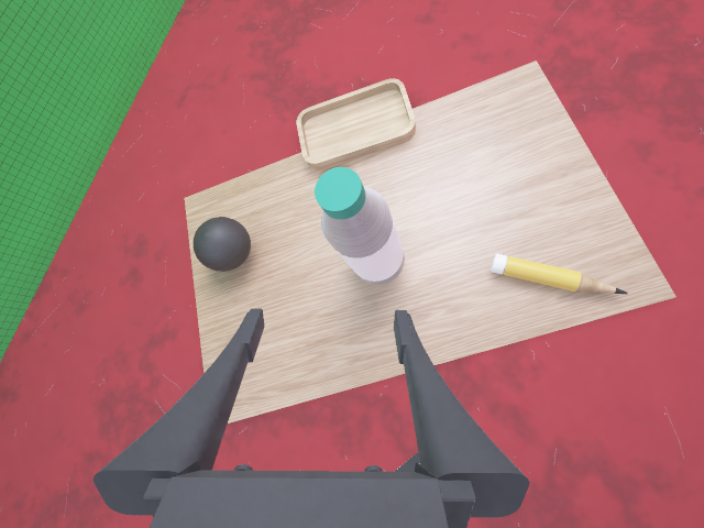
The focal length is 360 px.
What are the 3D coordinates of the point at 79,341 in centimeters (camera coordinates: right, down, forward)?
(-31.8, 9.1, 42.1)

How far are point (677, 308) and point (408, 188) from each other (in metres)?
0.247

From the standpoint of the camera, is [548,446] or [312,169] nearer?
[548,446]

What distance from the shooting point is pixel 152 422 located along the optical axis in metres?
0.371

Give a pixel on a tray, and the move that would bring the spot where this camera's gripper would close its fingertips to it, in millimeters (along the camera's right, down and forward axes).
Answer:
(355, 124), offset (16, -185, 223)

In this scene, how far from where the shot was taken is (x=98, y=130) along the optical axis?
1.880 feet

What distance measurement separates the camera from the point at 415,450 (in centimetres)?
30.6

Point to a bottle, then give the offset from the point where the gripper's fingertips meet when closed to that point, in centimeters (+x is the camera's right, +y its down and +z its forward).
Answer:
(359, 226), offset (1.7, -5.3, 5.3)

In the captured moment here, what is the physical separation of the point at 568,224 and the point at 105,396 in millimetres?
502

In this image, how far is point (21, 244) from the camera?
513 mm

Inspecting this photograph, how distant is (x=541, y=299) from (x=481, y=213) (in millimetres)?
95

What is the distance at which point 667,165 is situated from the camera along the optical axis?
322mm

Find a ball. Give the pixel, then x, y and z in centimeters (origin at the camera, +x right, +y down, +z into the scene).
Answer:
[221,244], at (-12.6, -1.9, 34.8)

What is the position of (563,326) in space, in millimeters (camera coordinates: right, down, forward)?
(178, 52, 304)

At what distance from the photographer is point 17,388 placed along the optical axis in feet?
1.390

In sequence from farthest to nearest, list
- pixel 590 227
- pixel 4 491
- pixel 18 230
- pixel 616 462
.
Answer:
pixel 18 230, pixel 4 491, pixel 590 227, pixel 616 462

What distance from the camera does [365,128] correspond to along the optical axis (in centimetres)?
40.4

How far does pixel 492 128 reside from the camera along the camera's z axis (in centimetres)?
37.1

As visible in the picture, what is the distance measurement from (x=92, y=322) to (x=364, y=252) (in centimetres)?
36.3

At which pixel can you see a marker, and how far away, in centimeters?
[549,275], 30.2 centimeters

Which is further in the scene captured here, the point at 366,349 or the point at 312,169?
the point at 312,169
